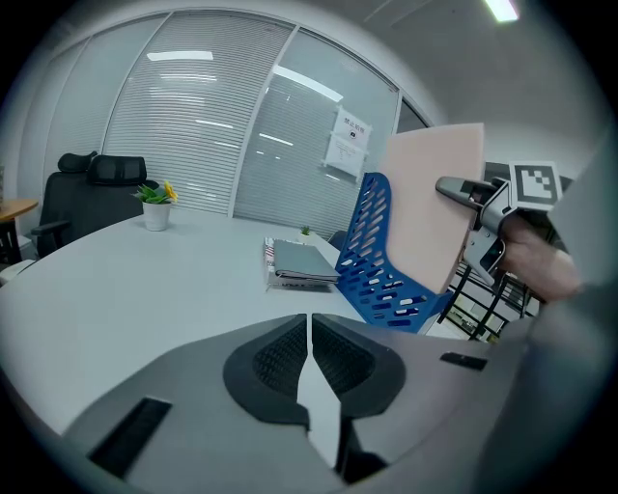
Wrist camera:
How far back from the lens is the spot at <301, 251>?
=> Approx. 42.4 cm
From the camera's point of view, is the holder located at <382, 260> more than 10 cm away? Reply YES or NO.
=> YES
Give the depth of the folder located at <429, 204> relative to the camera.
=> Approx. 18.5 cm
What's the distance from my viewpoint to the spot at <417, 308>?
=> Approx. 18.0 cm
